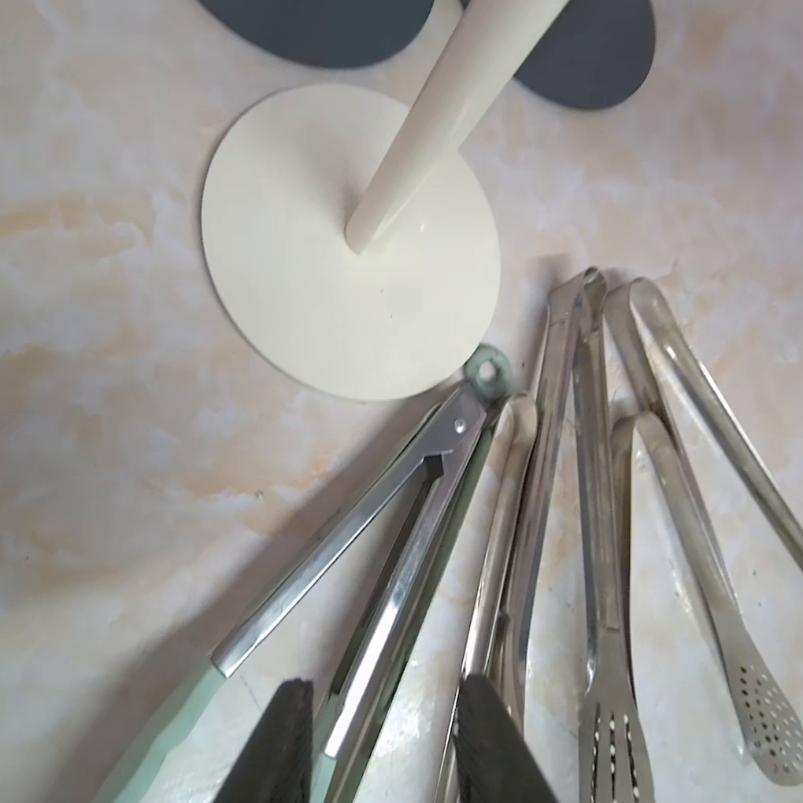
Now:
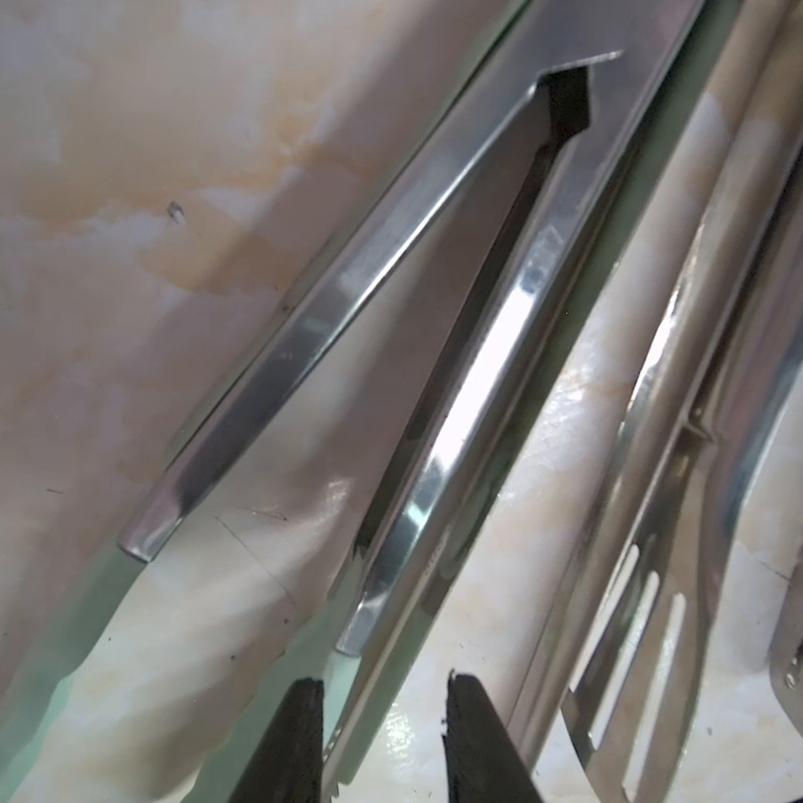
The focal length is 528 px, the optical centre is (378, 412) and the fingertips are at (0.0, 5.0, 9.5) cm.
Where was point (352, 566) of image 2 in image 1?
[330, 701]
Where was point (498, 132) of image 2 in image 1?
[409, 474]
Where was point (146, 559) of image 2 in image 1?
[227, 676]
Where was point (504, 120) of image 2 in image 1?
[411, 470]
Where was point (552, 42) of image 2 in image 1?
[429, 444]
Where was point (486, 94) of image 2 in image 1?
[406, 460]
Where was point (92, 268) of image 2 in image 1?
[209, 518]
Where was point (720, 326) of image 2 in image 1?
[505, 566]
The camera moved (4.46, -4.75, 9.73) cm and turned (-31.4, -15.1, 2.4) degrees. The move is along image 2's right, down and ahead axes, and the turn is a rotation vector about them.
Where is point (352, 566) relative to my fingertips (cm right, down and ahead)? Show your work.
Same point in image 1: (330, 701)
Lens distortion: small, but non-square pixels can throw off triangulation
Depth ≈ 11.7 cm
Right of the camera ≈ -0.6 cm
Down from the camera ≈ 3.2 cm
From the fingertips = (right, down, depth) − fingertips = (-0.6, 3.2, 11.7) − (0.0, 5.0, 9.5) = (-0.6, -1.8, 2.2) cm
Would closing now pinch that exact spot? no
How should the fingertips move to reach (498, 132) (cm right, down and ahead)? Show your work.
Same point in image 1: (409, 474)
Lens distortion: small
Corrected for the turn = (409, 474) rotated by (31.4, 15.1, -2.4) degrees = (565, 157)
Shift in x = 565 − 498 = 67 px
Pixels from centre = 565 − 378 = 187 px
Depth = (focal length × move right − pixels from centre × move ahead) / shift = (528 × 4.46 − 187 × 9.73) / 67 = (2354.88 − 1819.51) / 67 = 535.37 / 67 = 8.0 cm
Right of the camera ≈ 1.8 cm
Down from the camera ≈ -3.9 cm
From the fingertips = (right, down, depth) − fingertips = (1.8, -3.9, 8.0) − (0.0, 5.0, 9.5) = (1.8, -8.9, -1.5) cm
Would closing now pinch that exact spot? no
